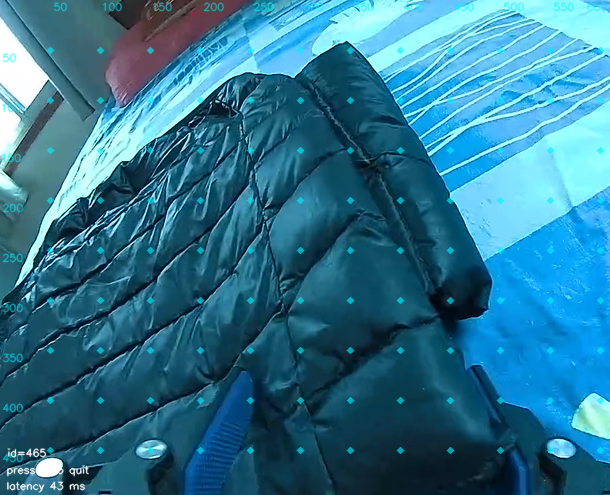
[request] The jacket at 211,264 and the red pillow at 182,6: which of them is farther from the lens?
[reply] The red pillow.
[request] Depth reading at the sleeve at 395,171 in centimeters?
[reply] 13.1 centimetres.
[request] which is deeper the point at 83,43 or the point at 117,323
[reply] The point at 83,43.
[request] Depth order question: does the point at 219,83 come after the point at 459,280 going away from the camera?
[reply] Yep.
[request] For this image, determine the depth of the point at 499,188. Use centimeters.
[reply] 13.6 centimetres.
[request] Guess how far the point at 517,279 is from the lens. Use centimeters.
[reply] 11.2 centimetres.
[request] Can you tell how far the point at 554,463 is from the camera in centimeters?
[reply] 5.5 centimetres.
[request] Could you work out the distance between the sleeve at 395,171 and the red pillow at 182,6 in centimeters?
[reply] 133.7 centimetres.
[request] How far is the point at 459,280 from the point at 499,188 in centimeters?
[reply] 5.7 centimetres.
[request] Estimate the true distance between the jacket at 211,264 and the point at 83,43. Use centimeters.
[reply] 176.4 centimetres.
